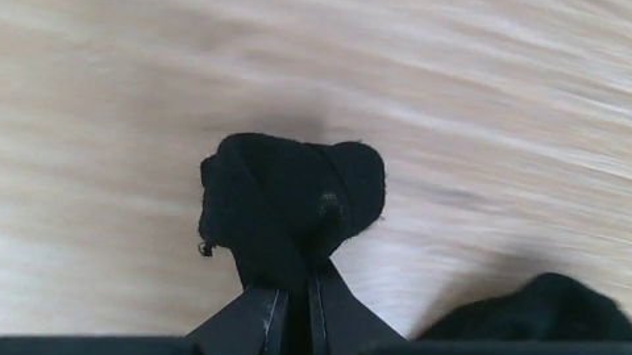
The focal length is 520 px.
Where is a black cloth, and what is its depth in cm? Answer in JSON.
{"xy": [283, 199], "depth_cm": 12.7}
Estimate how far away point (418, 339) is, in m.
0.169
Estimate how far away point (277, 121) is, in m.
0.153
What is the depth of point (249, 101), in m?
0.151
